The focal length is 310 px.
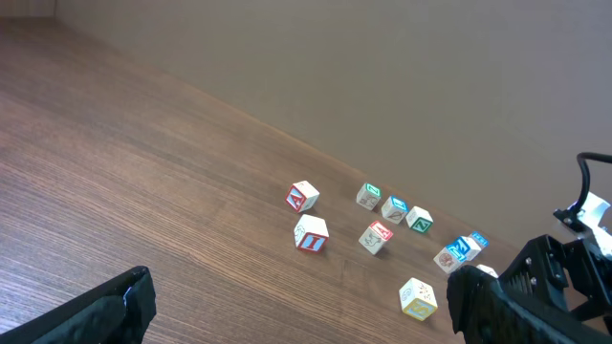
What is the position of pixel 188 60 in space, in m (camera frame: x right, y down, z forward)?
(-0.226, -0.215, 0.590)

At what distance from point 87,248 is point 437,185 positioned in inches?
23.29

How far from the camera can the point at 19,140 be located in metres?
0.308

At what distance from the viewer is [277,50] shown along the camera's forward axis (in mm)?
559

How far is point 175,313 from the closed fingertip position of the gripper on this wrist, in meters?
0.191

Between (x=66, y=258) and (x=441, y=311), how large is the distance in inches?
15.74

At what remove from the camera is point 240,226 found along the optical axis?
0.350 m

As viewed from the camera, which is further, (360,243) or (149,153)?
(360,243)

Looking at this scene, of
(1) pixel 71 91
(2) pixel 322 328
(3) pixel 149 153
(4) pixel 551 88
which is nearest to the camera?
(2) pixel 322 328

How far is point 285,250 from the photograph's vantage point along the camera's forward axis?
0.351 m

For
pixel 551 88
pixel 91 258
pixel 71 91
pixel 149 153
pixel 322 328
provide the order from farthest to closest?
pixel 551 88
pixel 71 91
pixel 149 153
pixel 322 328
pixel 91 258

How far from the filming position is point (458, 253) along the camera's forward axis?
1.527 ft

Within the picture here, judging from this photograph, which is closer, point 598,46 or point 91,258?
point 91,258

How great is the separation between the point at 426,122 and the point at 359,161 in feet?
0.481

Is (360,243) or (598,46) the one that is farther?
(598,46)

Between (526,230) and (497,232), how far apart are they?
0.185 ft

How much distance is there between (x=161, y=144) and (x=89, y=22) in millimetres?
374

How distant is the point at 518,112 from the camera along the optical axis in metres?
0.551

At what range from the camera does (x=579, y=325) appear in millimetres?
60

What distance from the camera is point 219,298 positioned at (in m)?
0.267

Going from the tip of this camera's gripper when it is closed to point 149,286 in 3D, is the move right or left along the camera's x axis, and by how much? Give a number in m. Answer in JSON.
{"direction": "left", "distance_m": 0.047}

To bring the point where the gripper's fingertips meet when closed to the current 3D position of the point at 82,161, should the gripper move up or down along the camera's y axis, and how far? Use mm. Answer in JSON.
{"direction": "up", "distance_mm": 46}

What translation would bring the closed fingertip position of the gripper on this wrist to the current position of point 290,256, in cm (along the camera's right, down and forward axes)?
(-1.8, 6.0, 25.2)

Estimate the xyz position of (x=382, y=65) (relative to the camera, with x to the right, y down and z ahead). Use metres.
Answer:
(0.134, -0.190, 0.547)

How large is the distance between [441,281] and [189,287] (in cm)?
34.8

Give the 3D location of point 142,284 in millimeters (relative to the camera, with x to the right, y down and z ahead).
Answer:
(-47, 32, 88)

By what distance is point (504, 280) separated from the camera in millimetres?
317
